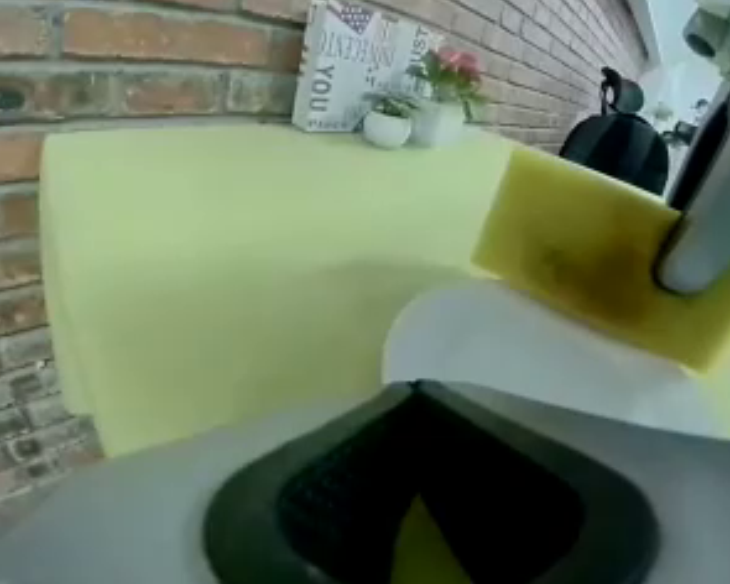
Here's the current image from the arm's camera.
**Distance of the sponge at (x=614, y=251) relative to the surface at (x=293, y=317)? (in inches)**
6.2 inches

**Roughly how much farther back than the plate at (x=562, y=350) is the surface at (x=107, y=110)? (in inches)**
5.9 inches

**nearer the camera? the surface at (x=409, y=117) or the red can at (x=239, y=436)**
Red can not found

